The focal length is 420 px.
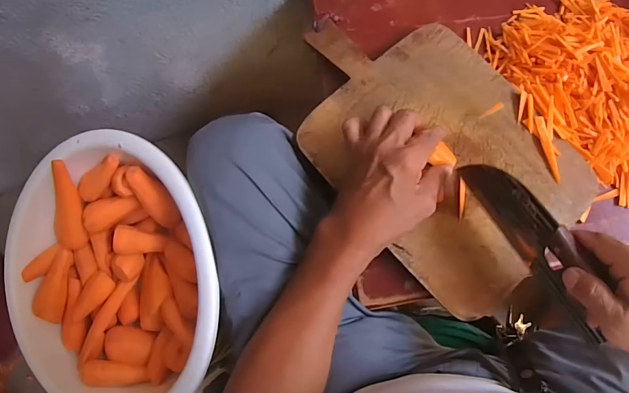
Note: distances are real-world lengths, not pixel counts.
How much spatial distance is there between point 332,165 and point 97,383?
1.415 ft

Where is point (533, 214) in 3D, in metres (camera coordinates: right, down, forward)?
(0.189, 0.016, 0.328)

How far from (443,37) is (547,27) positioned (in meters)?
0.140

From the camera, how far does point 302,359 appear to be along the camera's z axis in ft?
1.229

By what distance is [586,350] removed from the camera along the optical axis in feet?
1.261

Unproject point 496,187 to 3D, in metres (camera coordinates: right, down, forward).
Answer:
(0.167, -0.009, 0.361)

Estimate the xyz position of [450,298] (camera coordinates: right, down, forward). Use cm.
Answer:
(13.9, 10.7, 41.1)

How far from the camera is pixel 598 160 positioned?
40.7 cm

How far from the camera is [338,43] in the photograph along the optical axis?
1.600ft

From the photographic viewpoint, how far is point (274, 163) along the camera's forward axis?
439mm

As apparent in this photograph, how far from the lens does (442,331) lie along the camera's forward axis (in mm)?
553

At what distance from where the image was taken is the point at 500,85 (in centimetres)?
44.1

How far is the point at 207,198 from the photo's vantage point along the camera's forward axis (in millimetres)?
431

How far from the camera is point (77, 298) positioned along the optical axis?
53.2 cm

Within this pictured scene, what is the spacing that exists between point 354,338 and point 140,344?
1.058 ft
